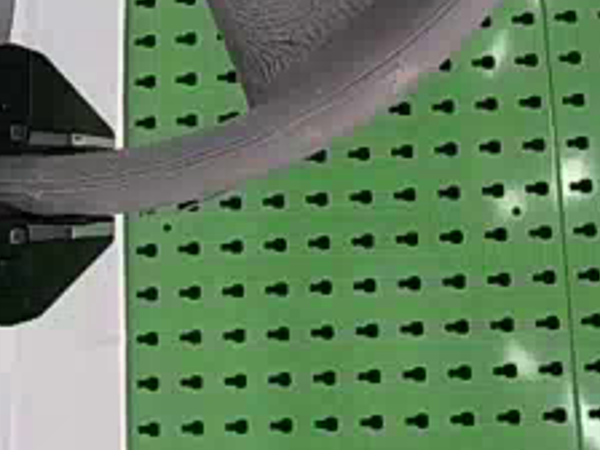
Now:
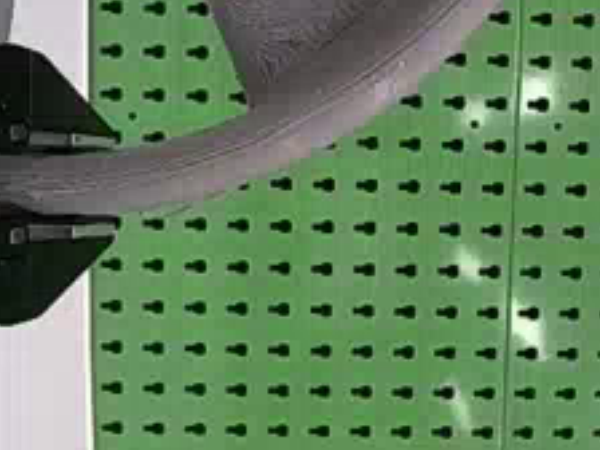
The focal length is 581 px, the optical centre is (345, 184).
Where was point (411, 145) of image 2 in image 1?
[452, 238]
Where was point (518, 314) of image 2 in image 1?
[588, 415]
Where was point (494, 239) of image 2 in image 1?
[552, 333]
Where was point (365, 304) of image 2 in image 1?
[419, 413]
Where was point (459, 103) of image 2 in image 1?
[498, 191]
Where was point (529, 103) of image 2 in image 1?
[571, 185]
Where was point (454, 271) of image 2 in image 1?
[511, 371]
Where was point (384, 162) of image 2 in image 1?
[425, 257]
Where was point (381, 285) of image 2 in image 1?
[434, 389]
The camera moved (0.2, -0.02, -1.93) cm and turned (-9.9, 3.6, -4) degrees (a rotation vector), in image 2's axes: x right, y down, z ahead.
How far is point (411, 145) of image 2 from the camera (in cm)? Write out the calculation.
Match in image 1: (452, 238)
Lens distortion: small
Without the rotation = (452, 238) rotated by (9.9, -3.6, 4) degrees = (414, 143)
Shift in x = 414 - 411 = 3 px, too small to triangulate
Depth ~ 68.0 cm
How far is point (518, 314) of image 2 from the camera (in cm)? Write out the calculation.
Match in image 1: (588, 415)
Lens distortion: small
Without the rotation = (588, 415) rotated by (9.9, -3.6, 4) degrees = (523, 315)
Shift in x = 523 - 518 = 5 px, too small to triangulate
Depth ~ 68.4 cm
